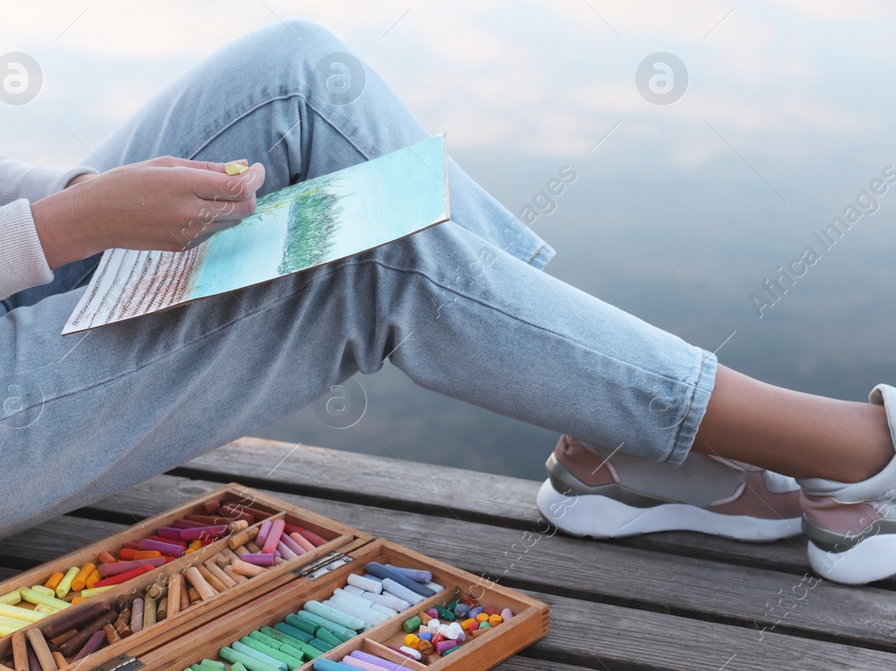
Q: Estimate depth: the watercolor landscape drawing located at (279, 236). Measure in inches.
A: Roughly 45.7 inches from the viewpoint.
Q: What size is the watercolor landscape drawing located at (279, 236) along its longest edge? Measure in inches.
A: I'd say 11.5 inches.
